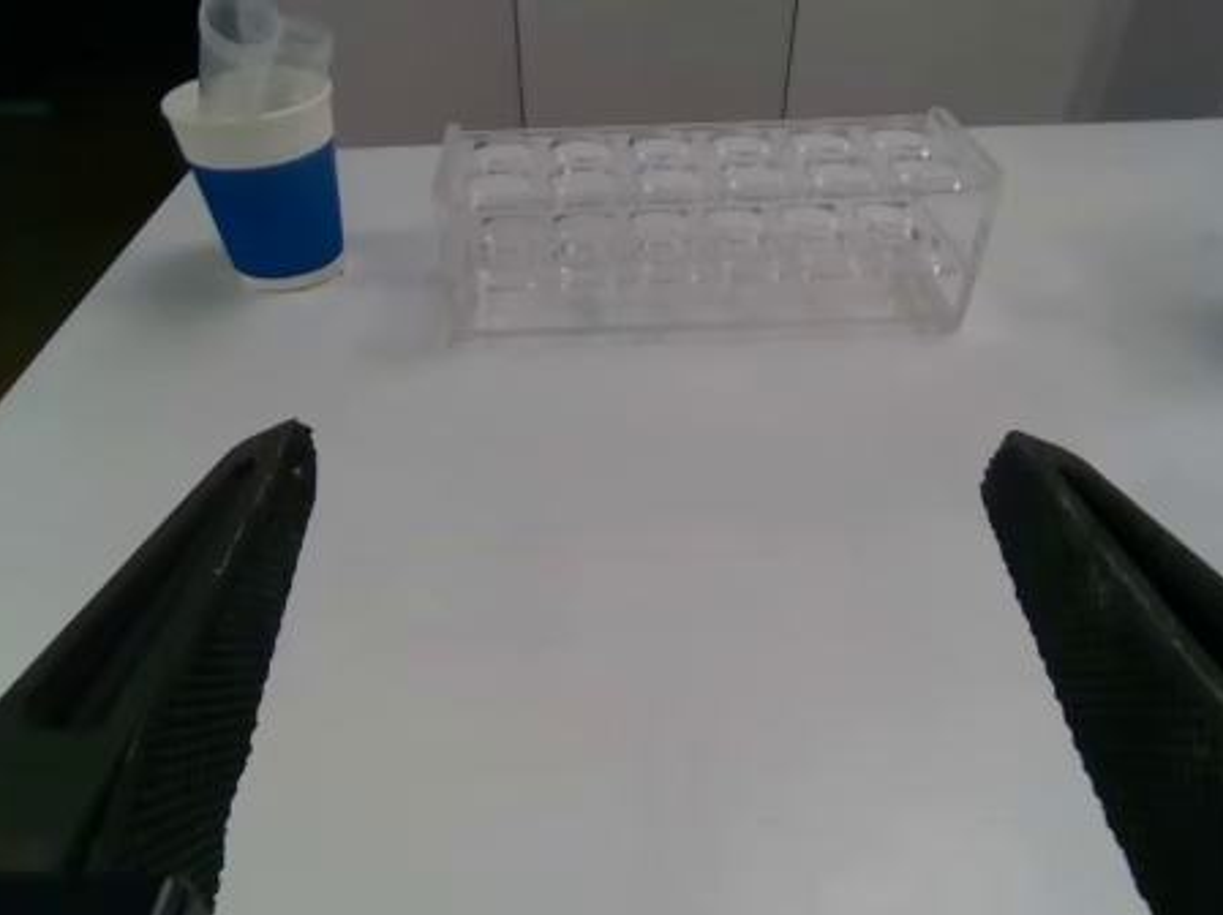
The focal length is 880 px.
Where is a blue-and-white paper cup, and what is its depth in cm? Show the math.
Position in the image: (260, 159)
Opposite edges: (200, 188), (336, 178)
Size in the image = sqrt((336 - 200)^2 + (188 - 178)^2) = 136 px
Real size: about 6.3 cm
Distance from the camera = focal length * real size / size in the image = 880 * 6.3 / 136 = 40.8 cm
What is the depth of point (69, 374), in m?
0.406
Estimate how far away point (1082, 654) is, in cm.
9.6
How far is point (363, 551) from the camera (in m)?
0.313
